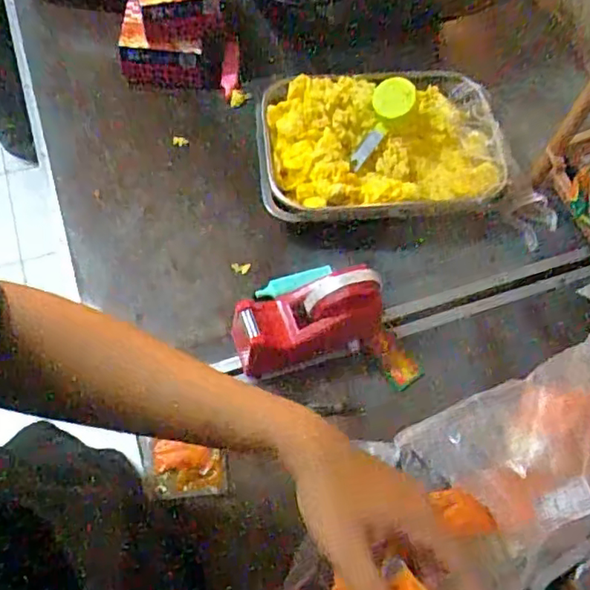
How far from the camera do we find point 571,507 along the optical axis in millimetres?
566

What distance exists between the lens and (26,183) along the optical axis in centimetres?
185.2

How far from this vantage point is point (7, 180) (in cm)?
185.5

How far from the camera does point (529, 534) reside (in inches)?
22.69

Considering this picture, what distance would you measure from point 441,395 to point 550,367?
0.125 m

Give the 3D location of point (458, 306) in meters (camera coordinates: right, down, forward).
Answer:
(0.197, 0.014, 0.708)

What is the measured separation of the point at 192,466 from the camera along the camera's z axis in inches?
23.91

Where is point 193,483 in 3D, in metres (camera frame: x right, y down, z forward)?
(-0.103, 0.192, 0.601)

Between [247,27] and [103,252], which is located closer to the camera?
[103,252]

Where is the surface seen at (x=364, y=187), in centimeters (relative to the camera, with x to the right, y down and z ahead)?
(8.3, -12.9, 70.9)

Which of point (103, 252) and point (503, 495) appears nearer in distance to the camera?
point (503, 495)

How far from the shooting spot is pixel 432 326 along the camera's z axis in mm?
697

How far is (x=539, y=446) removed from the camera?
571mm

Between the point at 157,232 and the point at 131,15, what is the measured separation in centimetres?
33.9

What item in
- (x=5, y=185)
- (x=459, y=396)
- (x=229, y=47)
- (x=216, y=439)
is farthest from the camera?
(x=5, y=185)

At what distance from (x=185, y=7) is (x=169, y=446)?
569 millimetres

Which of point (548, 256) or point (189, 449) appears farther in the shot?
point (548, 256)

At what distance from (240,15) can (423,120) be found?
28.5cm

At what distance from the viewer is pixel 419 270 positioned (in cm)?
70.9

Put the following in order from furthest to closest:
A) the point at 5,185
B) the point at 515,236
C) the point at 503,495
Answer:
the point at 5,185 → the point at 515,236 → the point at 503,495

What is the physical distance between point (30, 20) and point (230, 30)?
14.26 inches

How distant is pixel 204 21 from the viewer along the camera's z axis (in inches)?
31.45

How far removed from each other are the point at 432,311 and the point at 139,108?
1.753ft
